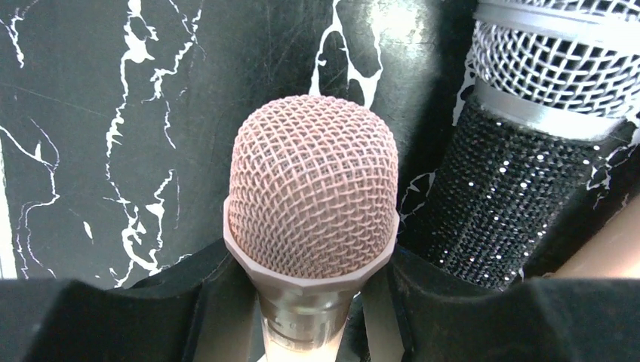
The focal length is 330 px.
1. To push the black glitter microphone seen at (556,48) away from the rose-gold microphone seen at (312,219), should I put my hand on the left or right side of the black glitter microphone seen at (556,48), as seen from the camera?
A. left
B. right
A.
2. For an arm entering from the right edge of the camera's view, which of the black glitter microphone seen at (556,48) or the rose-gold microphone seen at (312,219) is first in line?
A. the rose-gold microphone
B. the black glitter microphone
B.
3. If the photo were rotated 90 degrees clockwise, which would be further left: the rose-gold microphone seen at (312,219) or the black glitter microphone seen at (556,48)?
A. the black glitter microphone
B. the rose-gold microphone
B.
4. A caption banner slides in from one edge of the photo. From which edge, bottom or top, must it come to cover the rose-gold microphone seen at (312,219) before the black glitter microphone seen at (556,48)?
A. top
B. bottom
B.
